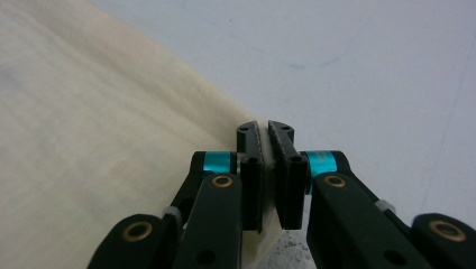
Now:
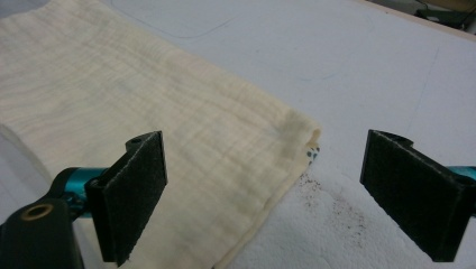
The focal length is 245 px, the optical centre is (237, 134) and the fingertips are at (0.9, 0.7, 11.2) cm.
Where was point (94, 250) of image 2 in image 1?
out of view
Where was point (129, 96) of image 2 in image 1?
[15, 96]
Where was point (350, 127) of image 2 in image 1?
[359, 145]
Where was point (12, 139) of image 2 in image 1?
out of view
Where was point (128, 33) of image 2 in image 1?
out of view
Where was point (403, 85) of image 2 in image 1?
[433, 77]
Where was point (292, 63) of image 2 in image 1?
[279, 39]
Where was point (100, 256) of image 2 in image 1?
out of view
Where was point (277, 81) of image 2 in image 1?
[256, 68]
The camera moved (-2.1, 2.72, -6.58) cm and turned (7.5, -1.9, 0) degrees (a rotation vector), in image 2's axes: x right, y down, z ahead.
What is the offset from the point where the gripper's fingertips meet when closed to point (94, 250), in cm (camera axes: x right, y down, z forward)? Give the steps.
In image 1: out of view, so can't triangulate
Depth ≈ 10.6 cm
Right of the camera = (x - centre x) · depth / focal length = (94 - 237) · 10.6 / 245 = -6.2 cm
Down from the camera = (y - centre y) · depth / focal length = (250 - 134) · 10.6 / 245 = 5.0 cm
Offset = (right, down, depth) - fingertips = (-6.2, 5.0, 10.6) - (0.9, 0.7, 11.2) = (-7.1, 4.3, -0.6) cm
Between the fingers? no
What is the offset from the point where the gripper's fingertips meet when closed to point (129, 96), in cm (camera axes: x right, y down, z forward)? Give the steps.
In image 1: (15, 96)
Lens distortion: small
Corrected for the turn = (15, 96) rotated by (-7.5, 1.9, 0) degrees = (32, 129)
Disparity in x = 32 - 129 = -97 px
Pixels from centre = 32 - 237 = -205 px
Depth = (focal length · move right - pixels from centre · move ahead) / disparity = (245 · (-2.1) - (-205) · (-6.58)) / (-97) = (-514.5 - 1348.9) / (-97) = -1863.4 / (-97) = 19.2 cm
Right of the camera = (x - centre x) · depth / focal length = (129 - 237) · 19.2 / 245 = -8.5 cm
Down from the camera = (y - centre y) · depth / focal length = (96 - 134) · 19.2 / 245 = -3.0 cm
Offset = (right, down, depth) - fingertips = (-8.5, -3.0, 19.2) - (0.9, 0.7, 11.2) = (-9.4, -3.7, 8.0) cm
Between the fingers? no
